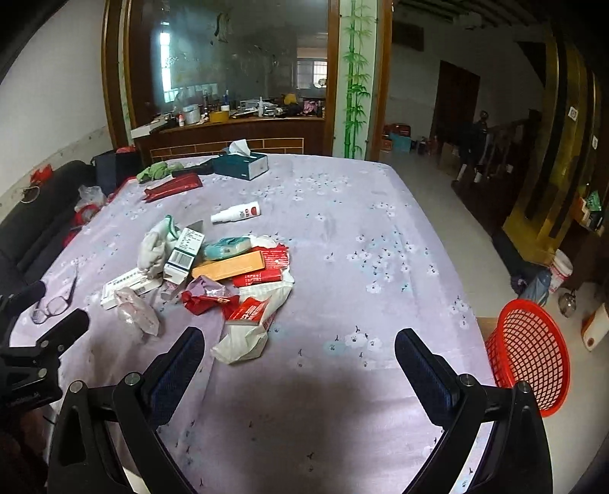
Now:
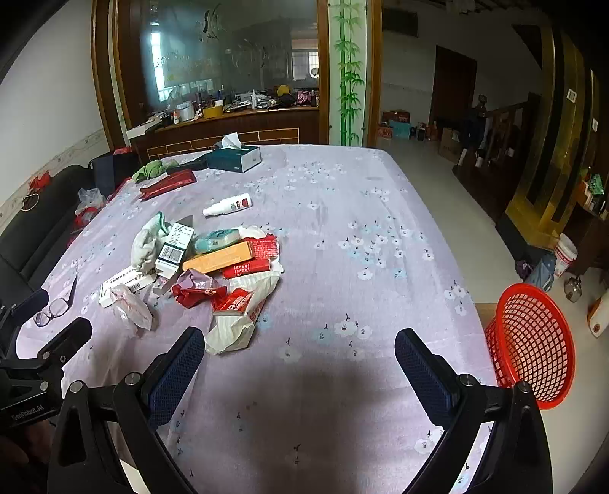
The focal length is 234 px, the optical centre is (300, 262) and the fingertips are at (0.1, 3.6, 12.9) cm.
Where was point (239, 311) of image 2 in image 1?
[253, 320]
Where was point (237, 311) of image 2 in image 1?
[251, 321]
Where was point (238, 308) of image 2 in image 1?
[252, 318]
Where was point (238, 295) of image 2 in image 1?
[250, 304]
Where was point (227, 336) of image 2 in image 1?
[241, 346]
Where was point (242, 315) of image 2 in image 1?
[257, 326]
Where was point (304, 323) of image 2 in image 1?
[315, 334]
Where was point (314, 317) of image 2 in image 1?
[325, 329]
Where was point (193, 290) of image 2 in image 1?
[204, 297]
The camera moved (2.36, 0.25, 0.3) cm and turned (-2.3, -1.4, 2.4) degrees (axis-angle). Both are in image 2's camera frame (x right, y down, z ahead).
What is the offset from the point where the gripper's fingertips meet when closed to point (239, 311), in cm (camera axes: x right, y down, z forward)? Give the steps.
Match in image 1: (253, 320)
Lens distortion: small
With the camera's turn undone = (253, 320) rotated by (2.3, 1.4, -2.4) degrees = (262, 312)
Shift in x = 262 - 239 = 23 px
Pixels from centre = 262 - 300 = -38 px
Depth = (focal length * move right - pixels from centre * move ahead) / shift = (234 * 2.36 - (-38) * 0.3) / 23 = (552.24 - (-11.4)) / 23 = 563.64 / 23 = 24.5 cm
Right of the camera: about -6.6 cm
Down from the camera: about 5.3 cm
From the fingertips = (right, down, depth) - fingertips = (-6.6, 5.3, 24.5) - (0.1, 3.6, 12.9) = (-6.7, 1.7, 11.6) cm
Between the fingers? no
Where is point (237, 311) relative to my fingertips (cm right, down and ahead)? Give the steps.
Match in image 1: (251, 321)
Lens distortion: small
With the camera's turn undone = (251, 321) rotated by (2.3, 1.4, -2.4) degrees = (260, 313)
Shift in x = 260 - 237 = 23 px
Pixels from centre = 260 - 300 = -40 px
Depth = (focal length * move right - pixels from centre * move ahead) / shift = (234 * 2.36 - (-40) * 0.3) / 23 = (552.24 - (-12)) / 23 = 564.24 / 23 = 24.5 cm
Right of the camera: about -6.8 cm
Down from the camera: about 5.4 cm
From the fingertips = (right, down, depth) - fingertips = (-6.8, 5.4, 24.5) - (0.1, 3.6, 12.9) = (-6.9, 1.8, 11.6) cm
Between the fingers? no
